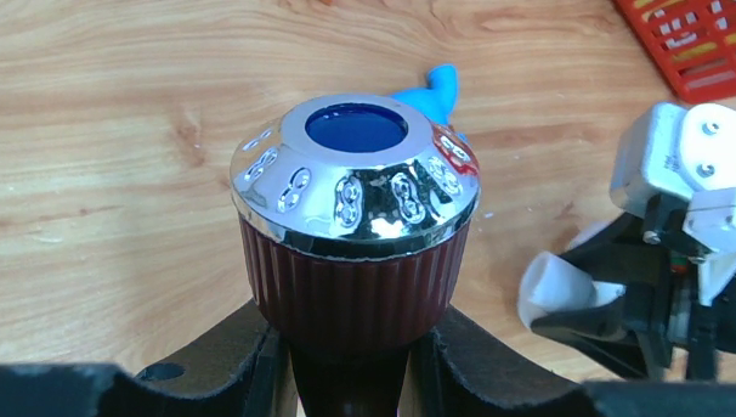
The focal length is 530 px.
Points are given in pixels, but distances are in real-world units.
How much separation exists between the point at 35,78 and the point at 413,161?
0.279 m

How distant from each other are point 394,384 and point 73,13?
0.290m

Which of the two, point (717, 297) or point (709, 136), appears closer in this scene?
point (709, 136)

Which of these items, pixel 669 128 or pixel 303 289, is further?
pixel 669 128

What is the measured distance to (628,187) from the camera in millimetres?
204

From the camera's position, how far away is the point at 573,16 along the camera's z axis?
45.0 cm

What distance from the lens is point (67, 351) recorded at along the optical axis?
259mm

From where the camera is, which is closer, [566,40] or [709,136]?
[709,136]

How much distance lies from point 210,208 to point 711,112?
0.245 metres

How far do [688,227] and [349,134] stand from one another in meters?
0.163

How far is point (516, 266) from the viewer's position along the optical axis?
382mm

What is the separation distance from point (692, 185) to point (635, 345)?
10.8 centimetres

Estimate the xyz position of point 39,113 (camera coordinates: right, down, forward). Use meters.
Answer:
(-0.174, -0.050, 0.271)

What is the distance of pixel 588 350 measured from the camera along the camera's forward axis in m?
0.317

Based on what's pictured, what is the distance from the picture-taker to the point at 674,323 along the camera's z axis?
228 mm

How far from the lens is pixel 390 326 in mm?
79

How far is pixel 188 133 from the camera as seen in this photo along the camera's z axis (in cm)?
30.1

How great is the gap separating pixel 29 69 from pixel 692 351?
0.361 meters

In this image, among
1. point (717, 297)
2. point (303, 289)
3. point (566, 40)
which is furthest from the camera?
point (566, 40)

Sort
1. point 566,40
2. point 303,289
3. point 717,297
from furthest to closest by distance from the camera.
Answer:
1. point 566,40
2. point 717,297
3. point 303,289

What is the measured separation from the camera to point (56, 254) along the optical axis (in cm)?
26.4

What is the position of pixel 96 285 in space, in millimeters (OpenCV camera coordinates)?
(-142, 40, 269)

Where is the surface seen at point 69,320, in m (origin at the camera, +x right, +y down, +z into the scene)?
(-0.152, 0.057, 0.262)
